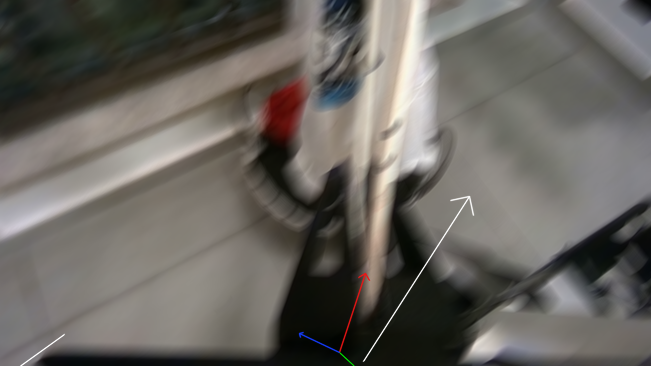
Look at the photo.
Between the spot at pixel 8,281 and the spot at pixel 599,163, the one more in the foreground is the spot at pixel 8,281.
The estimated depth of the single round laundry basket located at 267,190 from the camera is 641 mm.
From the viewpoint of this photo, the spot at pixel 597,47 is 1186 mm away.
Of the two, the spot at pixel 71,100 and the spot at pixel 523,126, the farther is the spot at pixel 523,126.
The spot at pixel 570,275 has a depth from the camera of 589 mm.
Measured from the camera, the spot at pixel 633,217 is 654 mm away.
